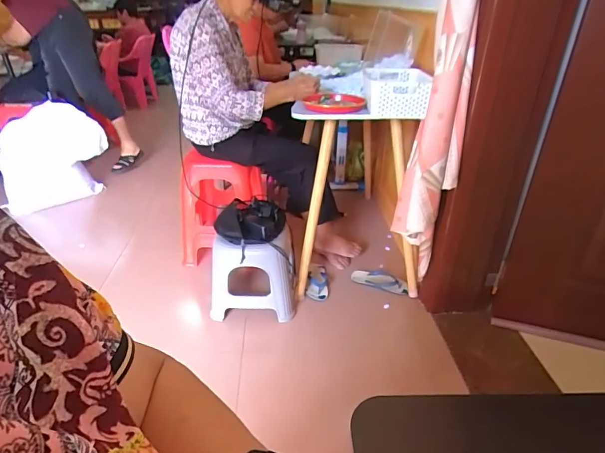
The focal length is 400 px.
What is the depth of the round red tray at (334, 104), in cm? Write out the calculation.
Opposite edges: (302, 103), (366, 103)
True span ≈ 22.3 cm
Span in pixels = 366 − 302 = 64 px
Distance from the camera = focal length × true span ÷ span in pixels = 400 × 22.3 ÷ 64 = 139.4 cm
